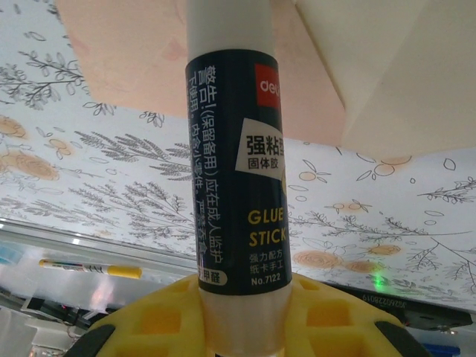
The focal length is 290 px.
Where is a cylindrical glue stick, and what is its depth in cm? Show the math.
Position in the image: (243, 260)
Opposite edges: (193, 180), (284, 174)
Size in the image = √((284 − 193)² + (180 − 174)²) = 91 px
Physical size ≈ 2.3 cm
Depth = focal length × physical size ÷ size in the image = 290 × 2.3 ÷ 91 = 7.3 cm
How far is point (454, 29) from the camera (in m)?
0.085
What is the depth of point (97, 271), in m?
0.349
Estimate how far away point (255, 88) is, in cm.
6.7
